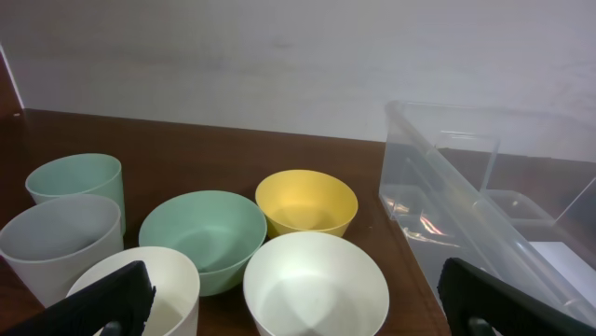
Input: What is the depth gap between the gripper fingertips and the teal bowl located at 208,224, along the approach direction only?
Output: That'd be 21.3 cm.
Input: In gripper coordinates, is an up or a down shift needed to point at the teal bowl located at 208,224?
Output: For pointing at the teal bowl located at 208,224, the required vertical shift in the gripper's frame is down.
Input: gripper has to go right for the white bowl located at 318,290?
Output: Yes.
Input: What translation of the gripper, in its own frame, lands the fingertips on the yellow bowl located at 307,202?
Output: Using the gripper's own axes, the move from the fingertips to the yellow bowl located at 307,202 is 1.2 cm right, 14.8 cm down and 27.7 cm forward.
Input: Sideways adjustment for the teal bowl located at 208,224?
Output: 10.4 cm left to line up with the teal bowl located at 208,224.
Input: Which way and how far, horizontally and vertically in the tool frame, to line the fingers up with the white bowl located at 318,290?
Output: The in-plane displacement from the gripper axis to the white bowl located at 318,290 amounts to 1.9 cm right and 15.9 cm down.
